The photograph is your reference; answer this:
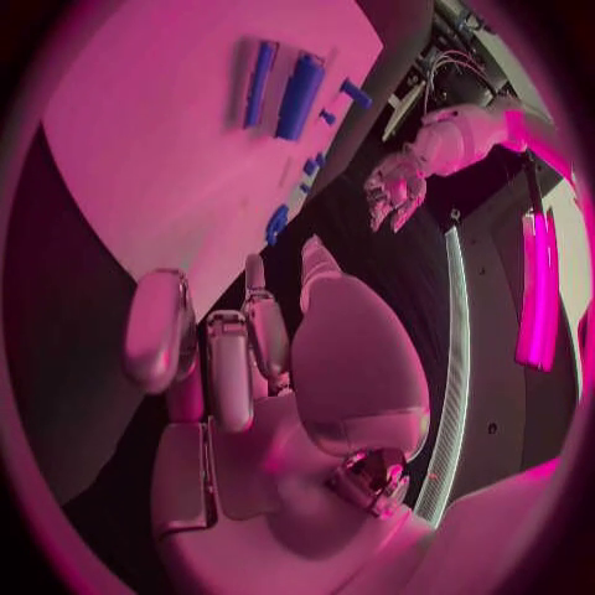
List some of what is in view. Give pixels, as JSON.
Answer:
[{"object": "cylinder", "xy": [300, 93]}]

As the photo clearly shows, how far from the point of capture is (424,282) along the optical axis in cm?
126.8

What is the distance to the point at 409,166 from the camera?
26.4 cm

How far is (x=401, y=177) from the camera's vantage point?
27.8cm
